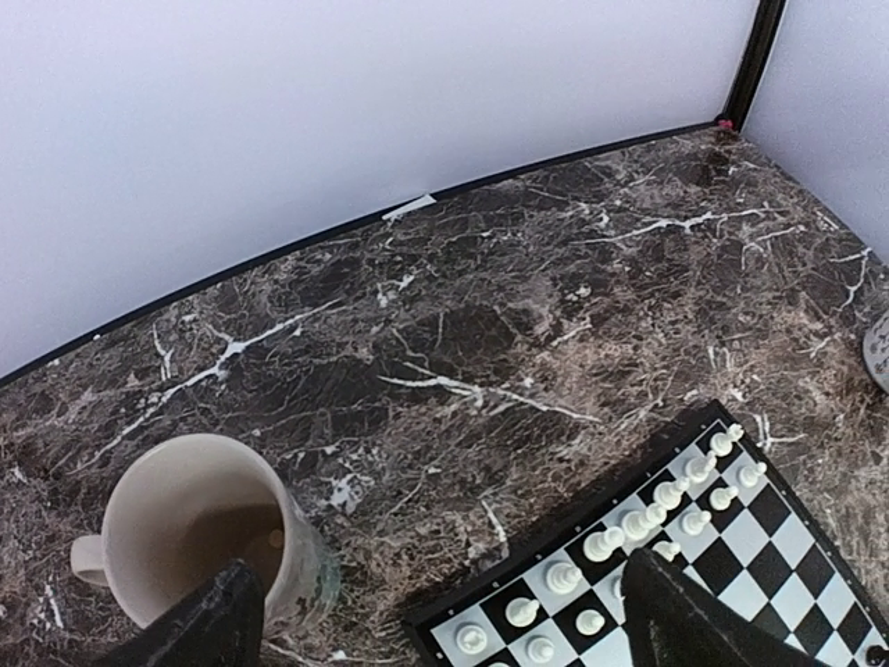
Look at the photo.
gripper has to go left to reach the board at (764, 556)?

No

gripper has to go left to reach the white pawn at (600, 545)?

No

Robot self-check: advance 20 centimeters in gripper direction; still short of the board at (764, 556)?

No

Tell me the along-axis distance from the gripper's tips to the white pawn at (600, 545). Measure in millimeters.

125 millimeters or so.

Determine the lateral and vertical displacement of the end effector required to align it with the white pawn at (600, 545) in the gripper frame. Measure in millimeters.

It's 100 millimeters to the right and 137 millimeters down.

